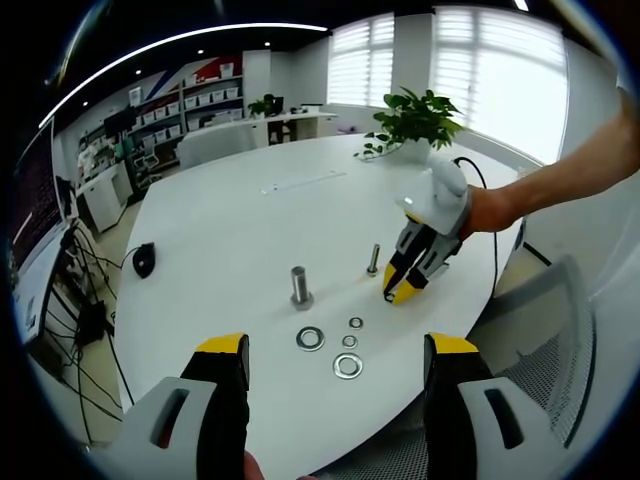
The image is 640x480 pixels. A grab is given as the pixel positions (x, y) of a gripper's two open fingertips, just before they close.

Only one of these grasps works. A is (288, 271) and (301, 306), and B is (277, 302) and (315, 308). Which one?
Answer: A

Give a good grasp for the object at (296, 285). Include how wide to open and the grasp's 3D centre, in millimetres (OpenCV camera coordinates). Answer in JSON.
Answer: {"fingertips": [[289, 294], [310, 278]], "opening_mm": 39, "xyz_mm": [-41, 56, 281]}

